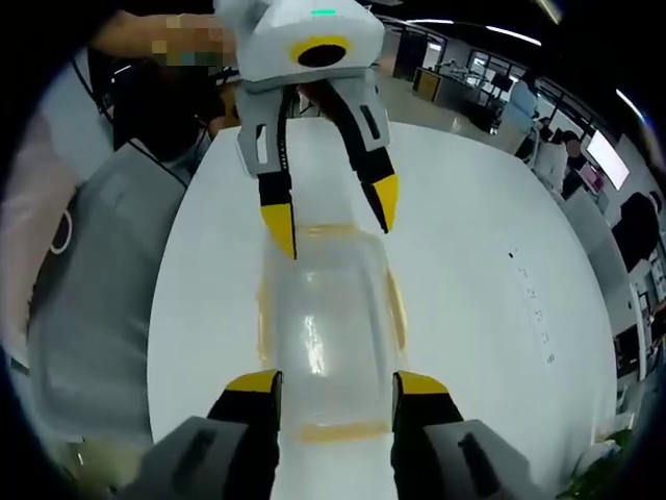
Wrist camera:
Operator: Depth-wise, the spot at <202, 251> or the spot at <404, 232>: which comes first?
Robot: The spot at <202, 251>
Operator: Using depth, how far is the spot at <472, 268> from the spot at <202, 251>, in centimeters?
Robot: 39.6 centimetres
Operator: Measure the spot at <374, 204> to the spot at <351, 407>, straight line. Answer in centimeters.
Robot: 19.2 centimetres
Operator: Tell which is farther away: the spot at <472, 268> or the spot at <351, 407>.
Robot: The spot at <472, 268>
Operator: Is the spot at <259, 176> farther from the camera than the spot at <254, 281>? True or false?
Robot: False
